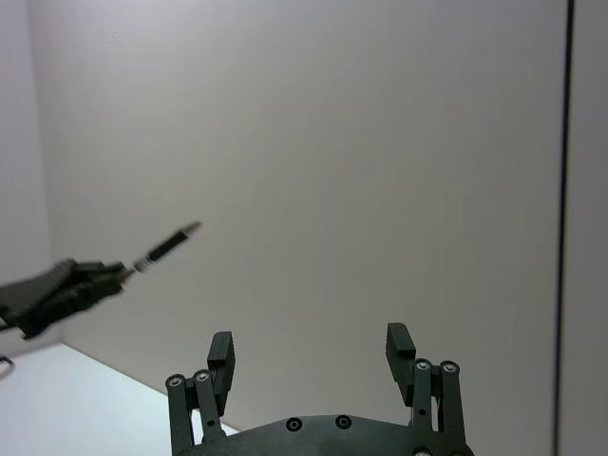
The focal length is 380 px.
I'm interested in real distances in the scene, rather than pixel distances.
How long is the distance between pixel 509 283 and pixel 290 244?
0.237 metres

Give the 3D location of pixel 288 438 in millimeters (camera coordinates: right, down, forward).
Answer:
(-4, 56, 99)

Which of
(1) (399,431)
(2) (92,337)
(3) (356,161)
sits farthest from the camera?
(2) (92,337)

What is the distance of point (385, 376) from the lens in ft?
1.300

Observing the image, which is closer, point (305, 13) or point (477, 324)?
point (477, 324)

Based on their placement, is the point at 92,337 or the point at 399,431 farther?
the point at 92,337

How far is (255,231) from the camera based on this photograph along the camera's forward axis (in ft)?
1.595

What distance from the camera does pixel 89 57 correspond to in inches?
26.38

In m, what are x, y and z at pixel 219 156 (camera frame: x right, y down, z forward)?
(-0.111, -0.098, 0.506)

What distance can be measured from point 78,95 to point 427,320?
737 mm

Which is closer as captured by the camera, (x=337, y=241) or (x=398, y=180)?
(x=398, y=180)

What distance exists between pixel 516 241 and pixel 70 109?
806 mm

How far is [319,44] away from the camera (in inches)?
15.32

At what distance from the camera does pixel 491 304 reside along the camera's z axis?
32.1cm

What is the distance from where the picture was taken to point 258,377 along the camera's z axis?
1.704ft

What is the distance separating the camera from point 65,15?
0.701 m

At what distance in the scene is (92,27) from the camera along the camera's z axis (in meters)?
0.651

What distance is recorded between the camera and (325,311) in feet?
1.423

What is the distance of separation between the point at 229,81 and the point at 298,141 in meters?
0.136

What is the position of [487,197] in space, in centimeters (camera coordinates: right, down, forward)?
(15.6, -2.6, 31.2)

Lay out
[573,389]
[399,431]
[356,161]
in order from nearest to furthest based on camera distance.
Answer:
[399,431] → [573,389] → [356,161]

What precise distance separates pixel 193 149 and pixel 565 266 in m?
0.459

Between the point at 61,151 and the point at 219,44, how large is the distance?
510mm
